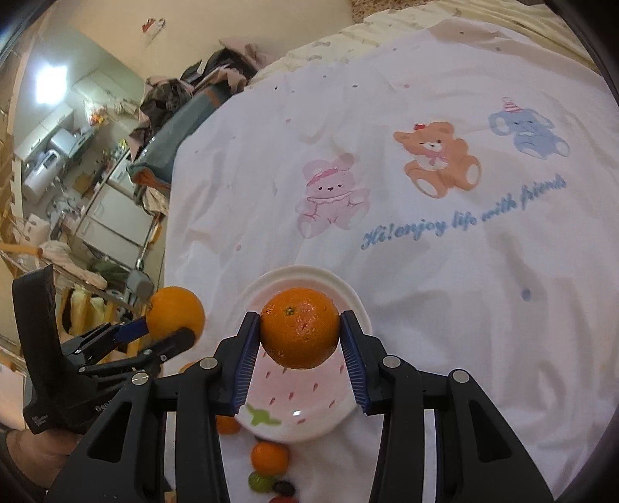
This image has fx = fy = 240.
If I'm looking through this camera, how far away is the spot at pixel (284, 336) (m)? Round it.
Somewhere near 0.10 m.

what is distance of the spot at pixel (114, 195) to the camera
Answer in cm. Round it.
The camera is 192 cm from the spot at pixel (114, 195).

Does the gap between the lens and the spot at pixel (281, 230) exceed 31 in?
Nope.

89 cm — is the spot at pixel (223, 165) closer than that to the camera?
Yep.

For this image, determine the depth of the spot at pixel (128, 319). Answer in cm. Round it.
About 163 cm.

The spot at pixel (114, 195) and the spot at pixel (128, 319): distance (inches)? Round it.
Estimated: 52 in.

